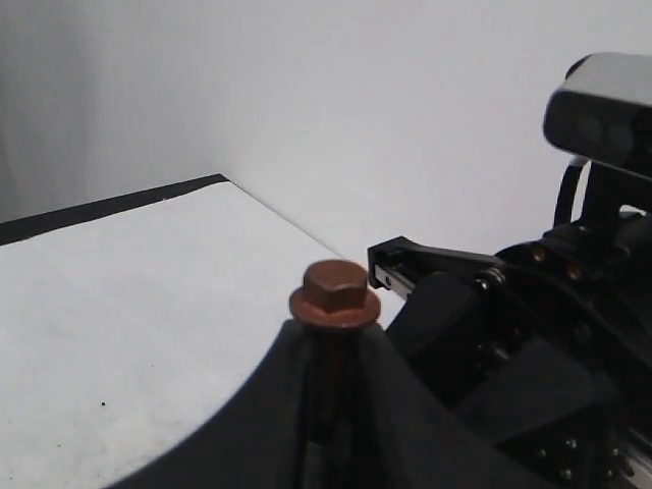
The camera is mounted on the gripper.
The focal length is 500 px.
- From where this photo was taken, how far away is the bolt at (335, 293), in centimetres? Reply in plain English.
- The bolt at (335, 293) is at a depth of 10.8 cm.
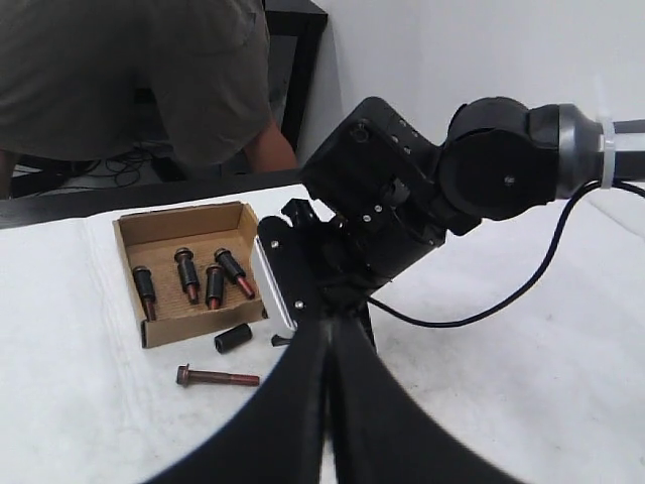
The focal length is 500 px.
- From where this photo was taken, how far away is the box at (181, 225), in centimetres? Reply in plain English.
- The box at (181, 225) is at a depth of 58.6 cm.
